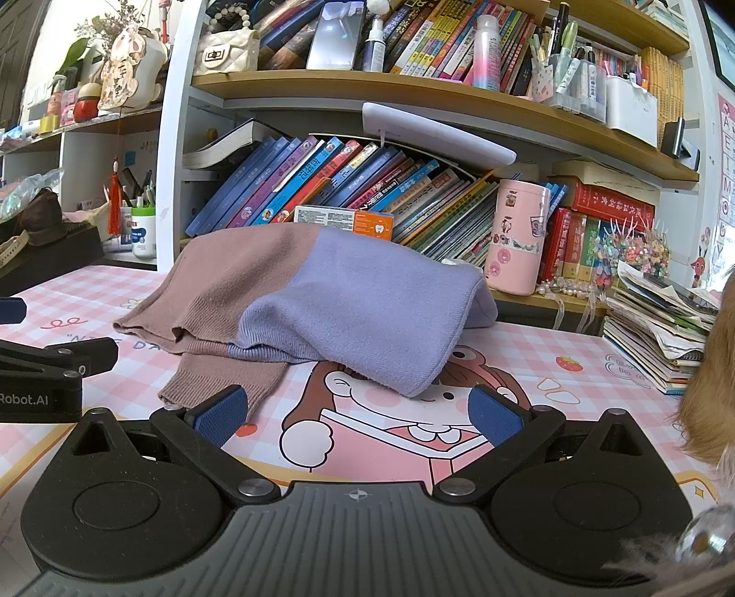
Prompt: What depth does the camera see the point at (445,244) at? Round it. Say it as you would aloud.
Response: fifty-three centimetres

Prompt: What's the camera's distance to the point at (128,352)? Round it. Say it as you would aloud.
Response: twenty-seven centimetres

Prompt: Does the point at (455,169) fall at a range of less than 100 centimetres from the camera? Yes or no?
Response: yes

